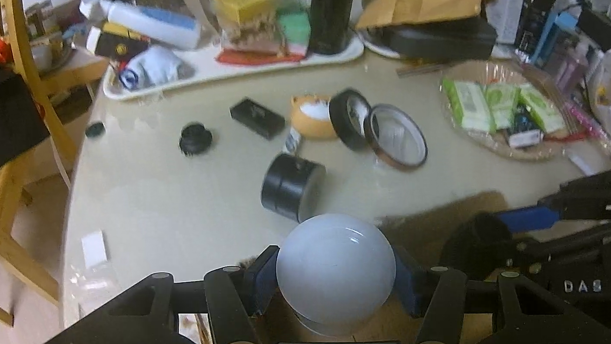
If this image were projected onto a thin screen and watched from in front of the screen, would the black knob appear to the left or right of the orange toy?
Answer: Left
Suppose the left side of the image were blacked out. Would the black knob be hidden?
Answer: Yes
Which way should the wrist camera pan, right or left, to bring the white tray located at (174, 86) to the middle of the image?
Answer: Left
